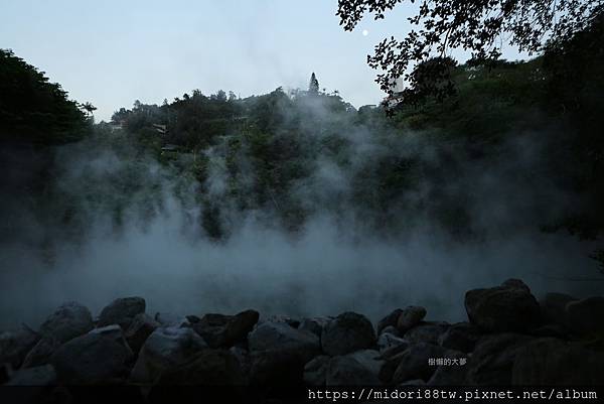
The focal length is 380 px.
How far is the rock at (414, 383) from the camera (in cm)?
379.2
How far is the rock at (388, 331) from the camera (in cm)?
625.0
